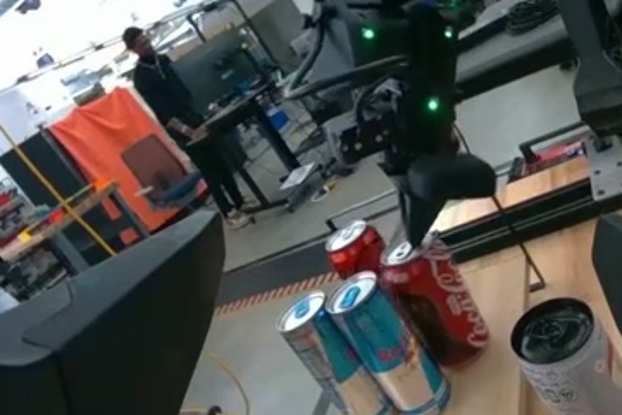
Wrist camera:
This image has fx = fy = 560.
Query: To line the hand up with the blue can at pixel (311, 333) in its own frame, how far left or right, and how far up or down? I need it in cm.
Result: Move 5 centimetres left and 27 centimetres down.
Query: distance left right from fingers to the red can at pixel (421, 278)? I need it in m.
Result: 0.04 metres right, more or less.
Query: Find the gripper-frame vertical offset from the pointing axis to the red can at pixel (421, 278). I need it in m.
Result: It's 0.24 metres down in the gripper's frame.
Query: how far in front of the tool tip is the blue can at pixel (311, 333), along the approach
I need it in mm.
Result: Approximately 306 millimetres.
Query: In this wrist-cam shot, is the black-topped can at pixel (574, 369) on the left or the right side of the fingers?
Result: Easy: right.
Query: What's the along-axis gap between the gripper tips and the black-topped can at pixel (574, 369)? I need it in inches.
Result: 6 inches.
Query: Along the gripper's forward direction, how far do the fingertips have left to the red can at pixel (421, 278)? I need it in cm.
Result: Around 34 centimetres forward.
